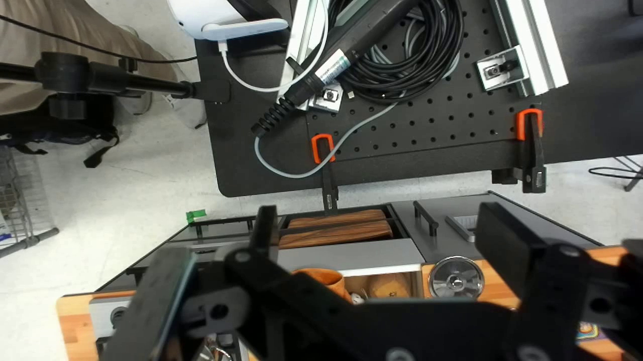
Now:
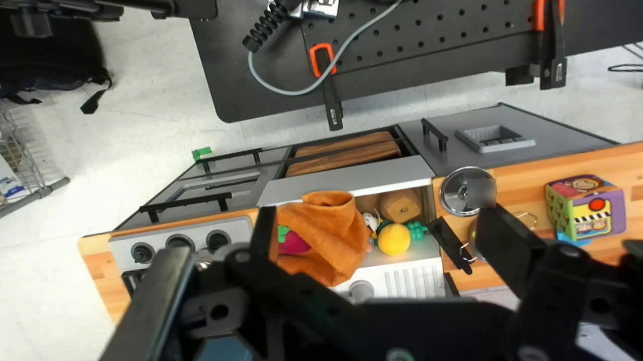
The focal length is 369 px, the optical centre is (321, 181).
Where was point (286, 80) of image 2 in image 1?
[287, 163]
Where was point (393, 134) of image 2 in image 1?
[386, 213]
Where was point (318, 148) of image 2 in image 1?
[312, 221]
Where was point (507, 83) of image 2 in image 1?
[493, 181]
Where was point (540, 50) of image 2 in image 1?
[522, 157]
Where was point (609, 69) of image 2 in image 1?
[589, 171]
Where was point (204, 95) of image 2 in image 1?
[206, 160]
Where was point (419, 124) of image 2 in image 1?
[411, 205]
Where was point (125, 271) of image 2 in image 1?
[101, 337]
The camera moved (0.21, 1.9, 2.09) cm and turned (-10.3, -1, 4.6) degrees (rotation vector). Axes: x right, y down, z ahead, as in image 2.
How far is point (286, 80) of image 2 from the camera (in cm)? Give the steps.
In image 1: (287, 163)
Lens distortion: small
Without the rotation = (287, 163) rotated by (10.3, 1, -4.6) degrees = (289, 98)
Parallax in y = 98 - 80 = 18 px
Pixels from centre = 98 - 181 = -83 px
Depth = (focal length × move down - pixels from centre × move ahead) / parallax = (369 × 1.9 - (-83) × 2.09) / 18 = (701.1 - (-173.47)) / 18 = 874.57 / 18 = 48.6 cm
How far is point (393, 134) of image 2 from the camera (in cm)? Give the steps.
In image 1: (386, 213)
Lens distortion: small
Without the rotation = (386, 213) rotated by (10.3, 1, -4.6) degrees = (392, 141)
Parallax in y = 141 - 134 = 7 px, too small to triangulate
Estimated depth ≈ 113.8 cm
